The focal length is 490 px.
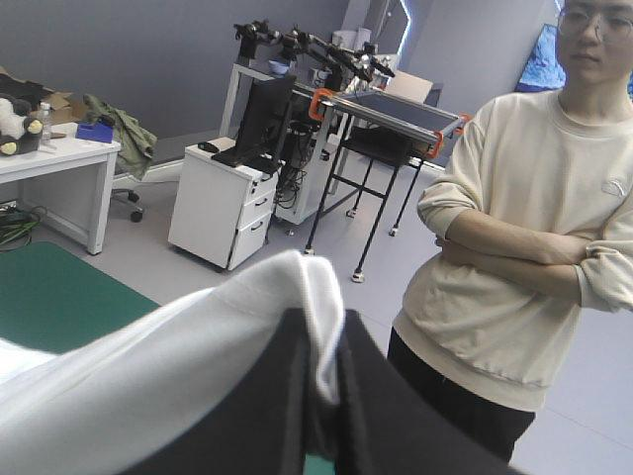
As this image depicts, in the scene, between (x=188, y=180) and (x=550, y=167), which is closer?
(x=550, y=167)

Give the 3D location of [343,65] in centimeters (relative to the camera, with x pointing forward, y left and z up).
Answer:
(321.2, -18.8, 97.6)

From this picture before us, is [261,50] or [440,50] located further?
[440,50]

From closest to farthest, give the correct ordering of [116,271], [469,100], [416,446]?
[416,446], [116,271], [469,100]

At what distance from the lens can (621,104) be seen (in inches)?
35.57

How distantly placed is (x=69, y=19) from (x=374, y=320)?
2339 millimetres

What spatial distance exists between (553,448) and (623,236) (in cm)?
162.5

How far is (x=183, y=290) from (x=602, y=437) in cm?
211.3

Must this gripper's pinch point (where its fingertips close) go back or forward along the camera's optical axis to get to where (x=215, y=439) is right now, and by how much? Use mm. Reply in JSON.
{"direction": "back", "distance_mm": 56}

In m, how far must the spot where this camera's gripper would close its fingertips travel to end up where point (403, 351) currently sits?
1.125

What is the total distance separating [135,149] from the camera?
9.244 feet

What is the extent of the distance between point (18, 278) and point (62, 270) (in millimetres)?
87

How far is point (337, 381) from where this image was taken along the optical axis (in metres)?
0.094

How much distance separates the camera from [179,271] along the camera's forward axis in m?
2.655

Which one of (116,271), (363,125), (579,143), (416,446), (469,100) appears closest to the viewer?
(416,446)

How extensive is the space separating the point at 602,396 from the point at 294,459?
10.093ft

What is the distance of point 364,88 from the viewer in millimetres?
3442

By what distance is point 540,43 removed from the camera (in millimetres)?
5209

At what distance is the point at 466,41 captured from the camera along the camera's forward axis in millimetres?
5568

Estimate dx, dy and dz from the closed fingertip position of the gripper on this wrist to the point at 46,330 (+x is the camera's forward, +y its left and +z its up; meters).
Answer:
(0.764, 0.483, -0.175)

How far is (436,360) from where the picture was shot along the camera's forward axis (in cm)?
109.5

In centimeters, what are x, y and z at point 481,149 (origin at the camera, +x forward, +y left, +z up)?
(105.3, -35.7, 13.9)

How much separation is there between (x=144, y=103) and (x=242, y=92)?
27.31 inches

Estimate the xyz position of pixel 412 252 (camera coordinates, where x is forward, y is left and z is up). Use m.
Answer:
(3.679, -0.737, -0.288)

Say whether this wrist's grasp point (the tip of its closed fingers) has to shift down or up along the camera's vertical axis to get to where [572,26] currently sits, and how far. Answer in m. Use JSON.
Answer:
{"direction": "up", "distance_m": 0.363}

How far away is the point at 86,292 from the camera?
1.017 m

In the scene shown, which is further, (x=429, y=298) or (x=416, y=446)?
(x=429, y=298)
